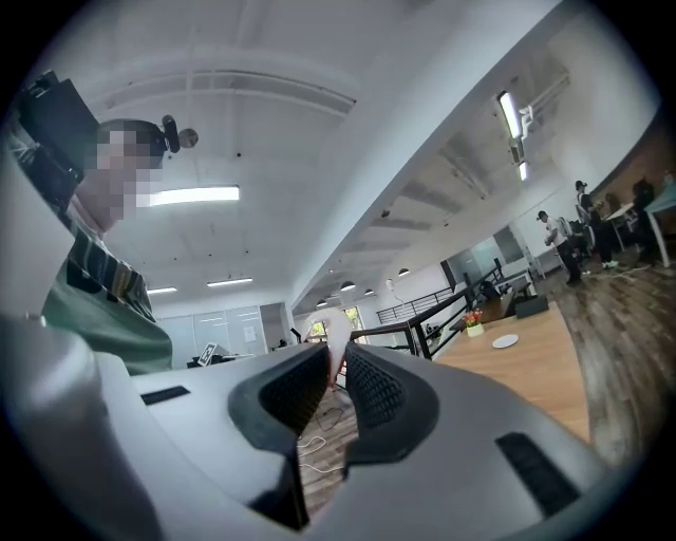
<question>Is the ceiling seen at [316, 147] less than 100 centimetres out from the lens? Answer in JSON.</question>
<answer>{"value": false}</answer>
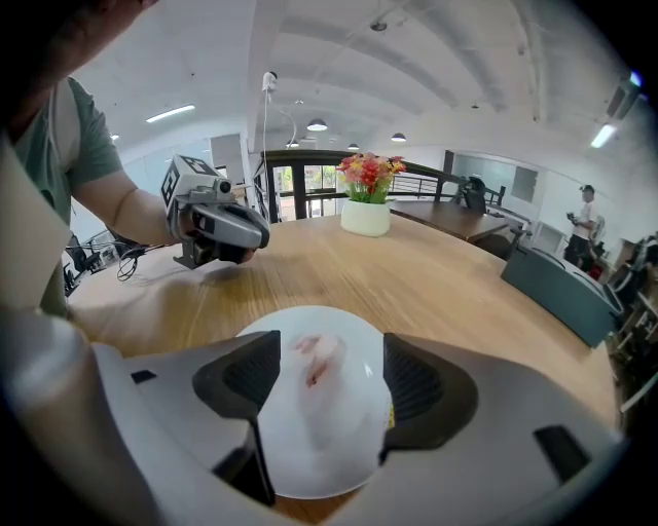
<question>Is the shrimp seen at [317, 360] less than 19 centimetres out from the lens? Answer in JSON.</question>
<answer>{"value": true}</answer>
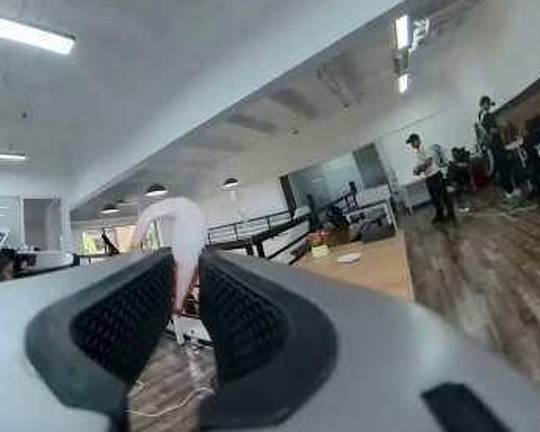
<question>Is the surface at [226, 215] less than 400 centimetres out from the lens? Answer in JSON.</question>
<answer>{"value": false}</answer>
